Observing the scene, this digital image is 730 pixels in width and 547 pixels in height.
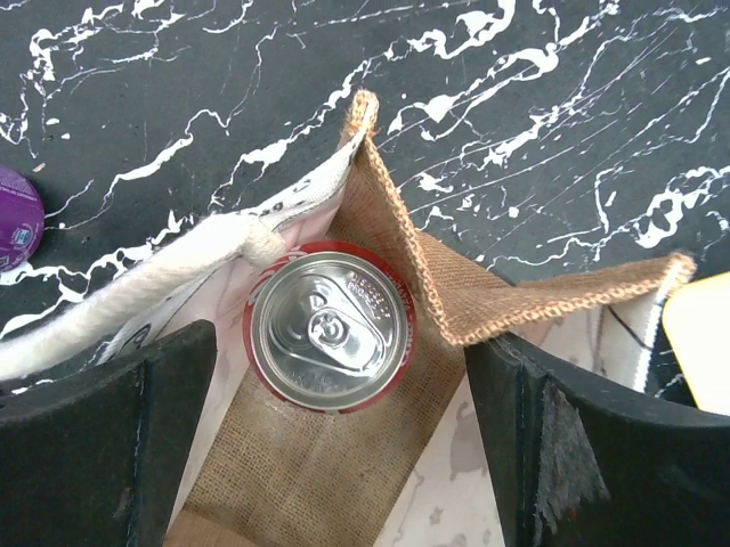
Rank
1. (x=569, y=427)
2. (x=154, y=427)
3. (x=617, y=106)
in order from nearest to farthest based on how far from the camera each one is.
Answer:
(x=569, y=427) < (x=154, y=427) < (x=617, y=106)

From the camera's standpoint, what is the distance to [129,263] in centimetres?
26.3

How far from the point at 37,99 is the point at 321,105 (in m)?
0.168

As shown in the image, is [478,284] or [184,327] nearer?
[184,327]

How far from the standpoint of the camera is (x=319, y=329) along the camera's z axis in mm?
152

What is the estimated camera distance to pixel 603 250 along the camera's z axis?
0.926ft

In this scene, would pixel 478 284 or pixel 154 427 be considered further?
pixel 478 284

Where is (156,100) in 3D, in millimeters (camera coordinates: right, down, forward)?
(-126, -107, 268)

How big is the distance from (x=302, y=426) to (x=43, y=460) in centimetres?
20.4

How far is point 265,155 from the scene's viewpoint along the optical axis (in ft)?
0.888

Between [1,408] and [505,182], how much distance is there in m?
0.266

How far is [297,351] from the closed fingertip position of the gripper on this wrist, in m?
0.018

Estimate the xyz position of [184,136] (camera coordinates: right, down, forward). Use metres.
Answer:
(-0.109, -0.085, 0.268)

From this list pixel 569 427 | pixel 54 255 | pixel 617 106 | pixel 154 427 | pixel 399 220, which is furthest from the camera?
pixel 617 106

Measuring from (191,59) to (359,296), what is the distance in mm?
209

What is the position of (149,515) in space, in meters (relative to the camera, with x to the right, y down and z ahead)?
(-0.050, 0.055, 0.103)

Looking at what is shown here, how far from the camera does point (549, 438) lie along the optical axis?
0.088 meters

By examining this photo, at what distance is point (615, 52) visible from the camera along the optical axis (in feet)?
0.946

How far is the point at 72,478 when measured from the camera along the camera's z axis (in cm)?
7.5

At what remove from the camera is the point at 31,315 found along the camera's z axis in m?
0.258

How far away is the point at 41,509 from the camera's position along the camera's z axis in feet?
0.223

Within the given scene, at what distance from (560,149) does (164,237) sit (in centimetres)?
25.0

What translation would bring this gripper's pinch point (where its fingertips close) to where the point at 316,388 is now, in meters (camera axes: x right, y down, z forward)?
(-0.009, 0.021, 0.005)

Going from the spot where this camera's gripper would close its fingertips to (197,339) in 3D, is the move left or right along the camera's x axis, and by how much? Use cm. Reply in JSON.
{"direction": "left", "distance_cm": 4.2}

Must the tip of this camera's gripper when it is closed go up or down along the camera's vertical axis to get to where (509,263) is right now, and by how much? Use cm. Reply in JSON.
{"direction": "up", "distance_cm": 2.5}

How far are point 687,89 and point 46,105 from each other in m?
0.402

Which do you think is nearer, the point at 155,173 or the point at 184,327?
the point at 184,327
